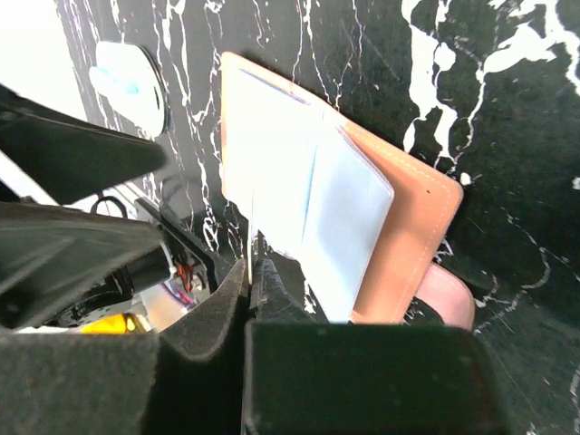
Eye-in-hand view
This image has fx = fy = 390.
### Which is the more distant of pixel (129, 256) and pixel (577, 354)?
pixel (129, 256)

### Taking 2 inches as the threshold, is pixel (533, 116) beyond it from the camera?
yes

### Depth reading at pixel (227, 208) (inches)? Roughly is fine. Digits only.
12

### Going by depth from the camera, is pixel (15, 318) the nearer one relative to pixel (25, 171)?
yes

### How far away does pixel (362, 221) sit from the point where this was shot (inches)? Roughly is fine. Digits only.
7

